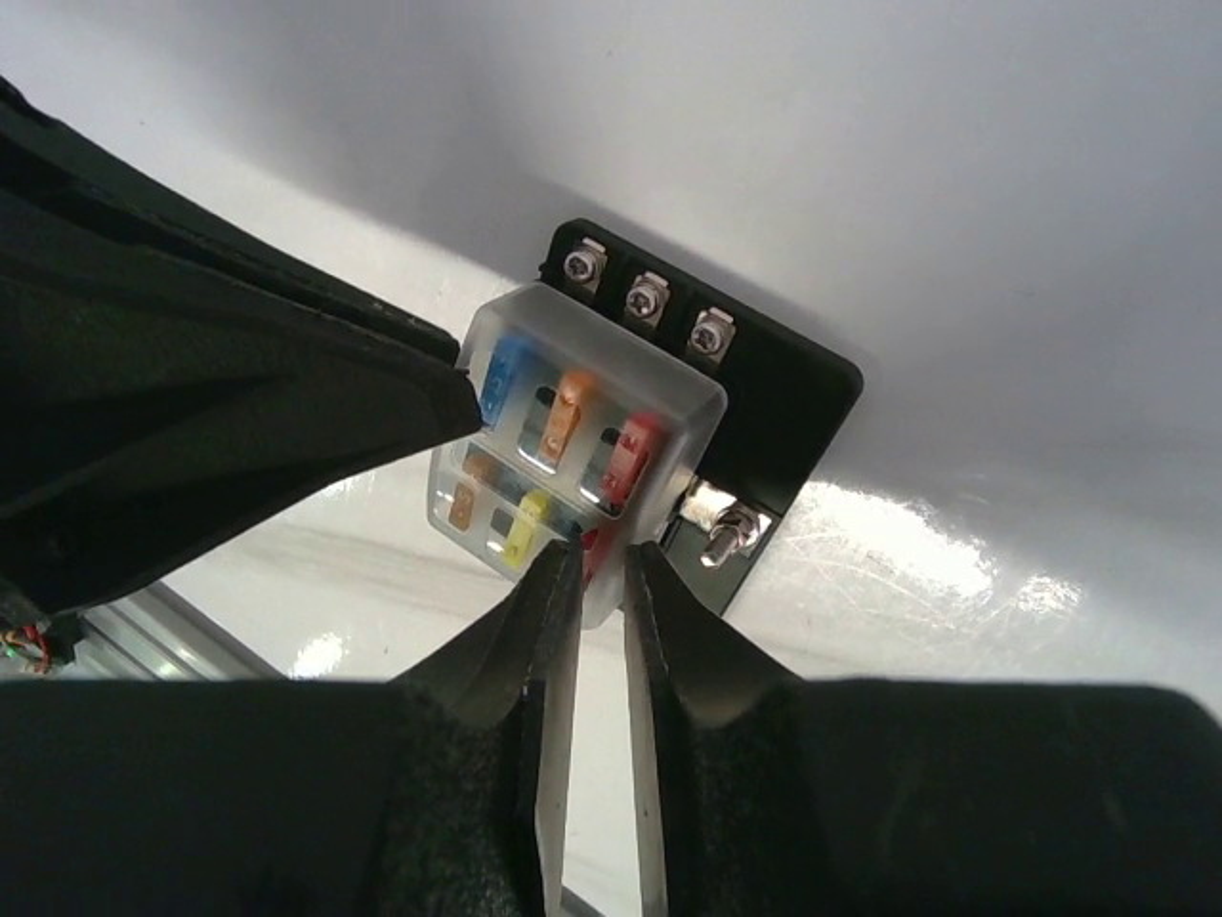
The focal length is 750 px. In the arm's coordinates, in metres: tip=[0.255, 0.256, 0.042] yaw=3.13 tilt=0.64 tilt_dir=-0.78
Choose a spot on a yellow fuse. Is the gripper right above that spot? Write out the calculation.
Yellow fuse: pixel (531, 507)
Spot straight below the gripper: (595, 546)
Gap right in the image ≈ -0.015 m
Gap up in the image ≈ 0.005 m
Image right, in the arm's axes = (cos(yaw), sin(yaw)) = (cos(3.13), sin(3.13)) = (-1.000, 0.012)
Image up, in the arm's axes = (-sin(yaw), cos(yaw)) = (-0.012, -1.000)
Move = gap right × image right + gap up × image up = -0.015 × (-1.000, 0.012) + 0.005 × (-0.012, -1.000) = (0.015, -0.005) m
New position = tip + move = (0.255, 0.256) + (0.015, -0.005) = (0.270, 0.251) m
Distance to move = √(0.015² + (-0.005)²) = 0.016 m
Lined up (within 0.02 m)? 0.016 < 0.02, so yes
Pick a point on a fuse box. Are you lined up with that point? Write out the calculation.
Fuse box: pixel (600, 425)
Spot straight below the gripper: (595, 546)
Gap right in the image ≈ 0.001 m
Gap up in the image ≈ 0.026 m
Image right, in the arm's axes = (cos(yaw), sin(yaw)) = (cos(3.13), sin(3.13)) = (-1.000, 0.012)
Image up, in the arm's axes = (-sin(yaw), cos(yaw)) = (-0.012, -1.000)
Move = gap right × image right + gap up × image up = 0.001 × (-1.000, 0.012) + 0.026 × (-0.012, -1.000) = (-0.001, -0.026) m
New position = tip + move = (0.255, 0.256) + (-0.001, -0.026) = (0.254, 0.230) m
Distance to move = √((-0.001)² + (-0.026)²) = 0.026 m
Lined up (within 0.02 m)? 0.026 ≥ 0.02, so no
